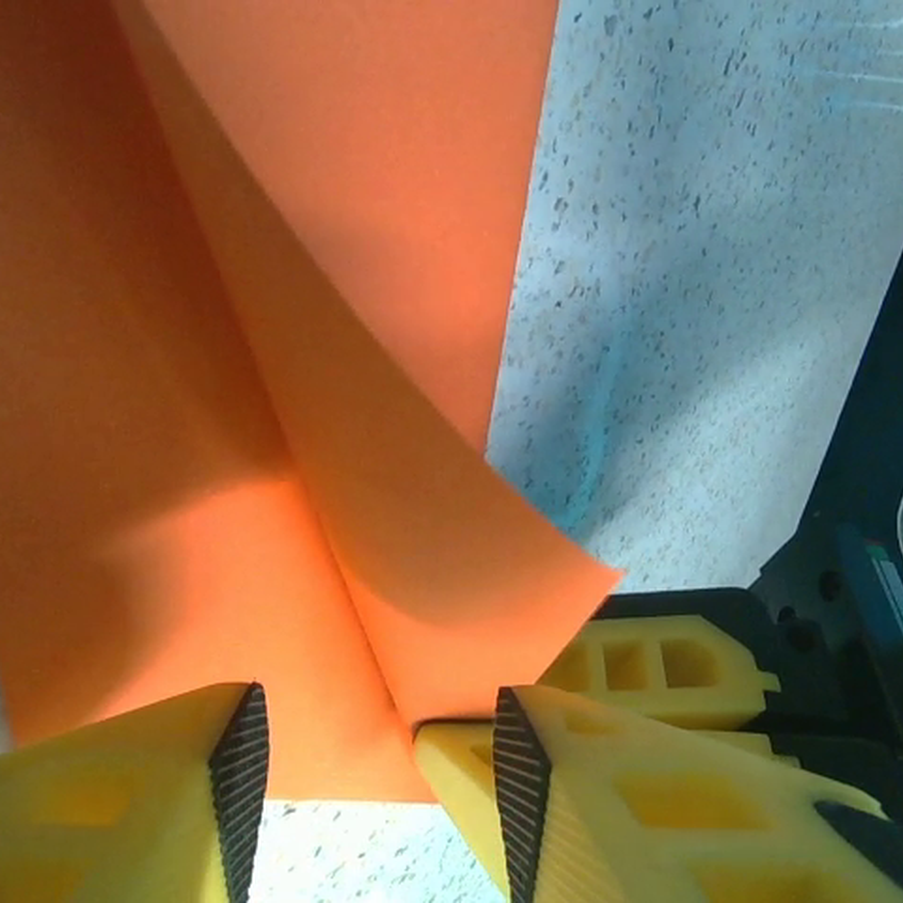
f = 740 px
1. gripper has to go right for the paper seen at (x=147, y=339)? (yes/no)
no
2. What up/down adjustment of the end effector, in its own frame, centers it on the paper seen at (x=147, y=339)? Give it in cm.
up by 4.6 cm
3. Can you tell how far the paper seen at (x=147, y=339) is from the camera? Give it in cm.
8.3 cm
